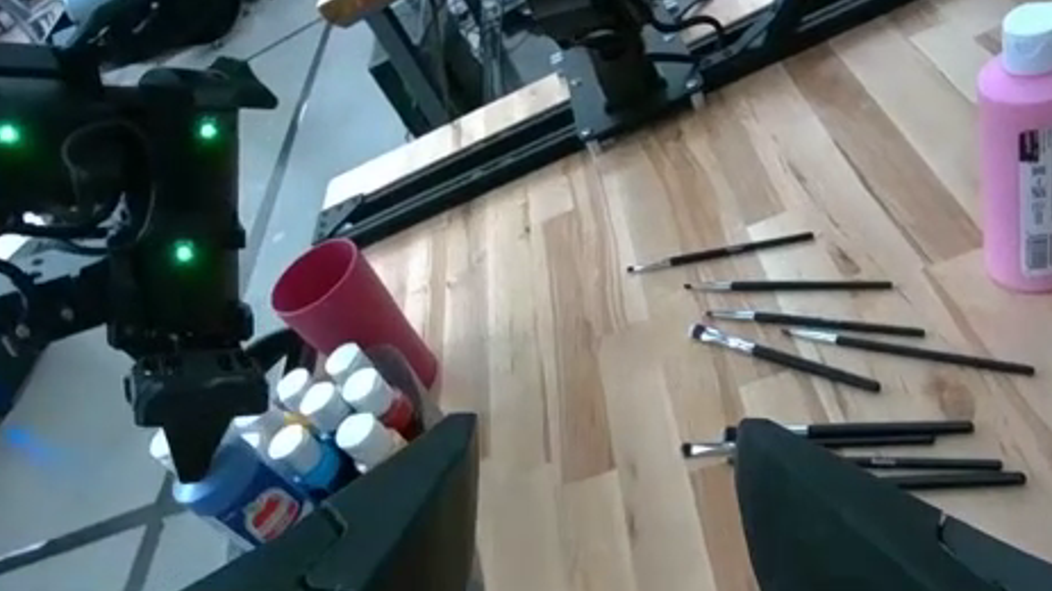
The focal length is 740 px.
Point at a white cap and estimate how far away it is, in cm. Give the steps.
Pixel: (1041, 21)
Opposite edges: (1038, 3), (1038, 73)
Apparent span = 73 - 3 = 70 px
Physical span ~ 3.1 cm
Distance = focal length * physical span / apparent span = 740 * 3.1 / 70 = 32.8 cm
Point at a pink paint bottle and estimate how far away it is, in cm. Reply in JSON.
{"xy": [1041, 78], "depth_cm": 33.6}
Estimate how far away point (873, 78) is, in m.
0.61
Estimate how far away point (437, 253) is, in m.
0.73
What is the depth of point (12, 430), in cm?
292.6
